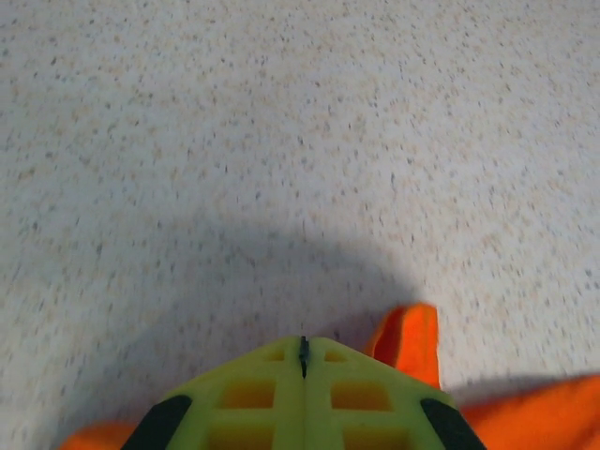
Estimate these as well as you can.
Compute the depth of the spot at (456,325) in camera coordinates.
Answer: 21.0 centimeters or so.
how far away is the spot at (217,205) from the camera in this shot
Answer: 21.3 centimeters, roughly.
Farther one, the spot at (440,42) or the spot at (364,273)?
Answer: The spot at (440,42) is the farther one.
What's the distance to the spot at (259,44) from the camera position?
Answer: Maybe 25.0 centimeters.
